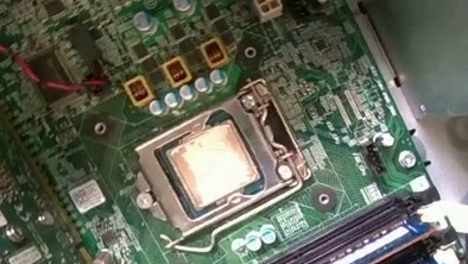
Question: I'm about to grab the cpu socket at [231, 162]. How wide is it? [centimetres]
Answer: 5.2

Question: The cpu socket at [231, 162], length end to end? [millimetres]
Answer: 72

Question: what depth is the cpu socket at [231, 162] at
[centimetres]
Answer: 21.1

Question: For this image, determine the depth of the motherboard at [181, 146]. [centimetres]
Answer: 20.8

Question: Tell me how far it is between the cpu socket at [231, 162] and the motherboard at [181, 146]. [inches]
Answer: 0.9

